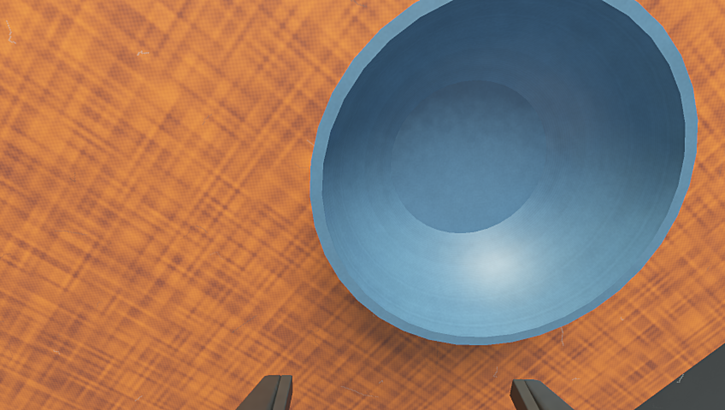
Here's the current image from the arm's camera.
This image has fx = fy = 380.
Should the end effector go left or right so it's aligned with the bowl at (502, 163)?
For the bowl at (502, 163), it's right.
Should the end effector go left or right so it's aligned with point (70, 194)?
For point (70, 194), it's left.
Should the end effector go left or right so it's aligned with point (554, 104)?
For point (554, 104), it's right.
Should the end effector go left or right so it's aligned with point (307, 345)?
For point (307, 345), it's left.
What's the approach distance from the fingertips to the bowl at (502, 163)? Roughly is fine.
The bowl at (502, 163) is 6 cm ahead.
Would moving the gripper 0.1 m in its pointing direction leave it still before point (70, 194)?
No.
